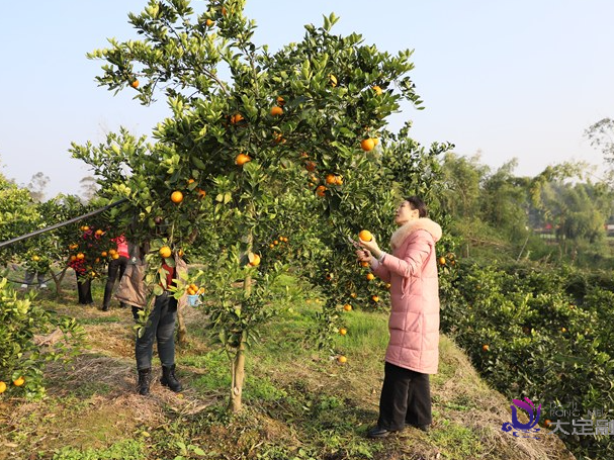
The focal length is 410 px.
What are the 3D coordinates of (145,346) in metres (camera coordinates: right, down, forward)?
(-1.29, 0.93, 3.31)

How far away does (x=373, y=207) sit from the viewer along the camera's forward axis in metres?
3.83

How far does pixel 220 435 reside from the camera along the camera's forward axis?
292 cm

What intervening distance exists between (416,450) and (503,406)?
1598 mm

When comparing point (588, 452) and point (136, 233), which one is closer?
point (136, 233)

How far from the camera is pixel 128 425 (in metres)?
2.96

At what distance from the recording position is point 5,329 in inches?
107

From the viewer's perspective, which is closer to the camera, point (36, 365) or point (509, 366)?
point (36, 365)

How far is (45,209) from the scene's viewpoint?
5137mm

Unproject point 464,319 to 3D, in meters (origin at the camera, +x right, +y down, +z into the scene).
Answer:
(2.40, 1.37, 6.25)

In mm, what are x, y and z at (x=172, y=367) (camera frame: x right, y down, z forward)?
(-1179, 1205, 3630)

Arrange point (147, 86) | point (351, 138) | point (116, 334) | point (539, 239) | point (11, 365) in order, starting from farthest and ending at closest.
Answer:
point (539, 239)
point (116, 334)
point (147, 86)
point (11, 365)
point (351, 138)

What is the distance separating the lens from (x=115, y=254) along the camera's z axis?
195 inches

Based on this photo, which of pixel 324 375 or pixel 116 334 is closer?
pixel 324 375

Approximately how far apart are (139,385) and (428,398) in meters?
2.33

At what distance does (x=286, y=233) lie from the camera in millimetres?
3998

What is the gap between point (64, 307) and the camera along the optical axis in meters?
6.40

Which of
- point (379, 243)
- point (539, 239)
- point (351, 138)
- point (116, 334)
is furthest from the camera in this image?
point (539, 239)

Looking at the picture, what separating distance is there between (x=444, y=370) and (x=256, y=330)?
2859mm

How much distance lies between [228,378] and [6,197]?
11.4 feet

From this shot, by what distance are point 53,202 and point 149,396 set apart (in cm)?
315

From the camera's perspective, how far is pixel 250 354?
4.72m

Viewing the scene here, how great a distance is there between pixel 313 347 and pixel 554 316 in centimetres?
474
